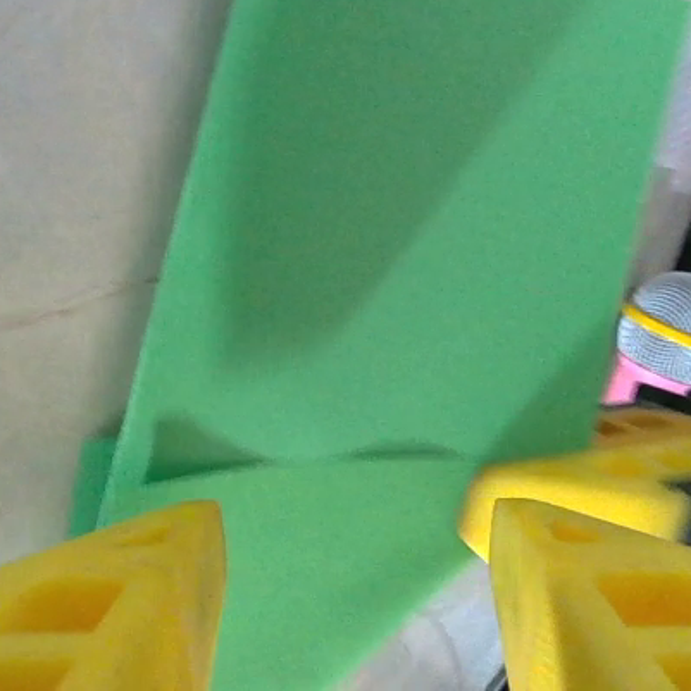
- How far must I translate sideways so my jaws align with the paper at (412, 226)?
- 1.0 centimeters right
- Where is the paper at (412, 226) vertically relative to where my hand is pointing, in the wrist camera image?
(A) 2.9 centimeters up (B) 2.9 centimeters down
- A
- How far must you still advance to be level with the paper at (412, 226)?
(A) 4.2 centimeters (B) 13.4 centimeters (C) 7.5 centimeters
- A
